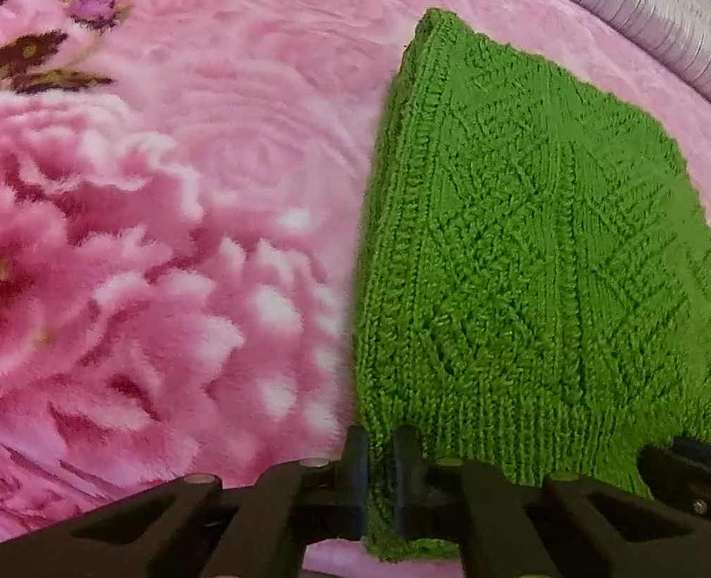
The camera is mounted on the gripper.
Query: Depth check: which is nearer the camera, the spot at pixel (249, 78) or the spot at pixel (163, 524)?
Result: spot at pixel (163, 524)
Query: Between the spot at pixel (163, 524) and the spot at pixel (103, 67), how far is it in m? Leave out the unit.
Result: 0.214
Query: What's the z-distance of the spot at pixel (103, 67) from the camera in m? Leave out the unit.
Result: 0.211
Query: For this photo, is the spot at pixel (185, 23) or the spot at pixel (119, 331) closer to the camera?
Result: spot at pixel (119, 331)
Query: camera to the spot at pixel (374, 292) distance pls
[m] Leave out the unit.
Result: 0.183
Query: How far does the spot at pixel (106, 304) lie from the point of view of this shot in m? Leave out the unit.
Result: 0.152
